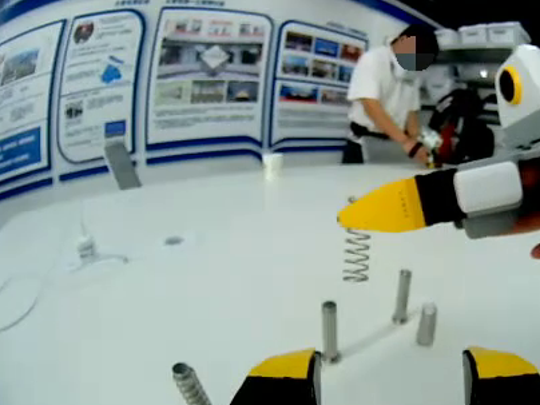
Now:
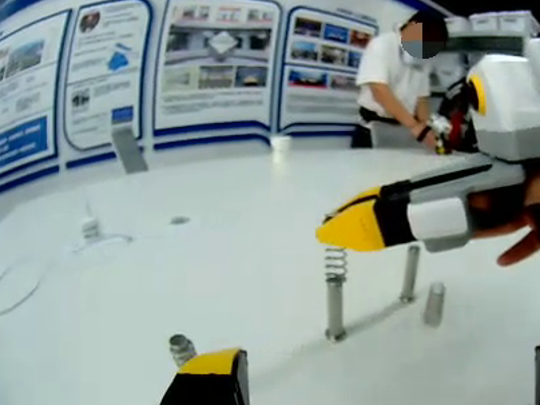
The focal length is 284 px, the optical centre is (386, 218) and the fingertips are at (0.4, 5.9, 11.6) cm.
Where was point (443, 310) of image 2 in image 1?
[436, 330]
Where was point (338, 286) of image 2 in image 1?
[332, 311]
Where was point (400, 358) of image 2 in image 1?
[394, 379]
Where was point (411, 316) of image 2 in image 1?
[404, 337]
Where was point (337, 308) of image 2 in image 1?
[332, 331]
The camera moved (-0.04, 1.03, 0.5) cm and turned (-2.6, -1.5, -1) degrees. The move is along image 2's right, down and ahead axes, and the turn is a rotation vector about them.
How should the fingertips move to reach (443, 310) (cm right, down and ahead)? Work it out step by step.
Same point in image 1: (436, 330)
Lens distortion: small
With the camera's turn undone = (436, 330) rotated by (2.6, 1.5, 1) degrees = (441, 317)
Shift in y = 317 - 310 = 7 px, too small to triangulate
Estimated depth ≈ 26.4 cm
Right of the camera ≈ 5.6 cm
Down from the camera ≈ 9.0 cm
Offset = (right, down, depth) - fingertips = (5.6, 9.0, 26.4) - (0.4, 5.9, 11.6) = (5.2, 3.1, 14.8) cm
Between the fingers? no
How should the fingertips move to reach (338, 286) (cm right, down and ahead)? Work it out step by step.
Same point in image 1: (332, 311)
Lens distortion: too large to triangulate
Estimated depth ≈ 19.7 cm
Right of the camera ≈ -3.4 cm
Down from the camera ≈ 4.9 cm
Offset = (right, down, depth) - fingertips = (-3.4, 4.9, 19.7) - (0.4, 5.9, 11.6) = (-3.8, -1.0, 8.1) cm
Between the fingers? no
